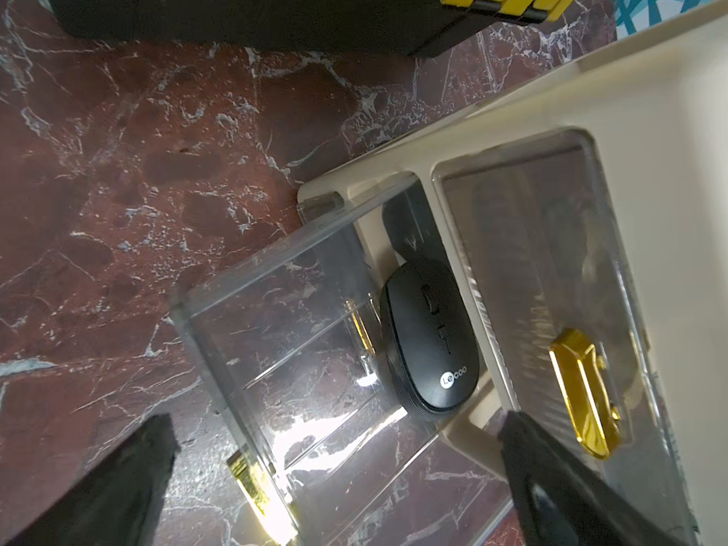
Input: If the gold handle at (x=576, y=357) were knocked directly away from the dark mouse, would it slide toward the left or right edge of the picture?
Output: right
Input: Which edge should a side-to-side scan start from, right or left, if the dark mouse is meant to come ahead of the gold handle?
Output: left
